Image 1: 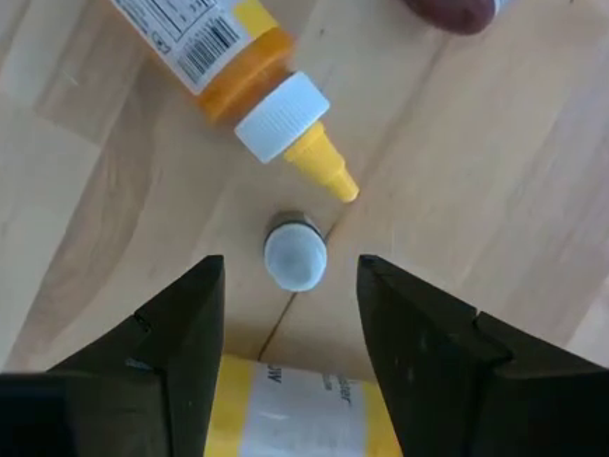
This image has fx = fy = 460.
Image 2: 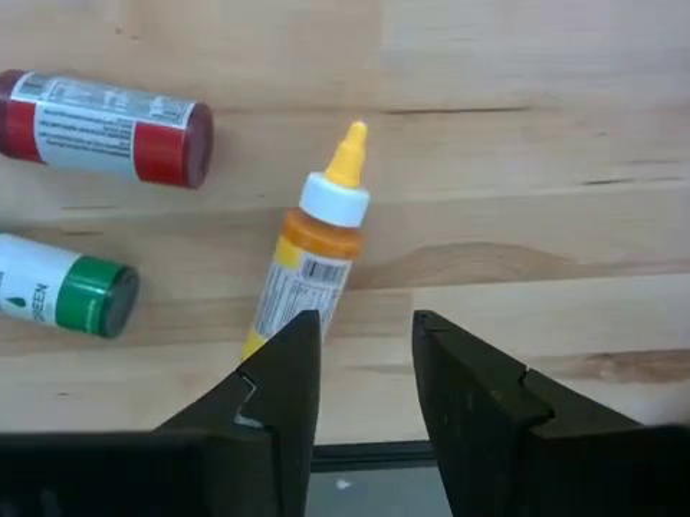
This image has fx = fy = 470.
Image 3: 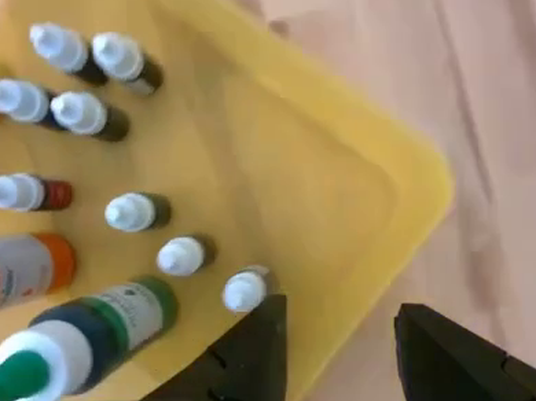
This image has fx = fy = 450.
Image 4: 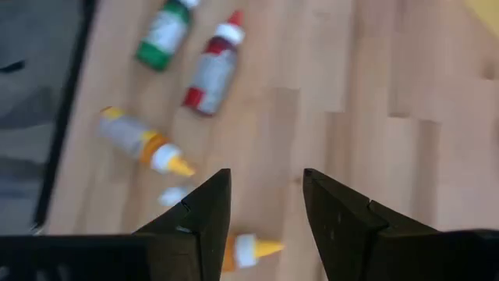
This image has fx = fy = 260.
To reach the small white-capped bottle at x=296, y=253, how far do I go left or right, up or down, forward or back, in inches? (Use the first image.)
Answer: Left: 0.0 in, up: 0.0 in, forward: 0.5 in.
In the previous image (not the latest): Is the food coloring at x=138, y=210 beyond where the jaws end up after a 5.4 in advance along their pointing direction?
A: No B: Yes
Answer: A: No
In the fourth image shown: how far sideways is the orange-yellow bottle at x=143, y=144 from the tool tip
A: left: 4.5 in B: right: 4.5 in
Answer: A: left: 4.5 in
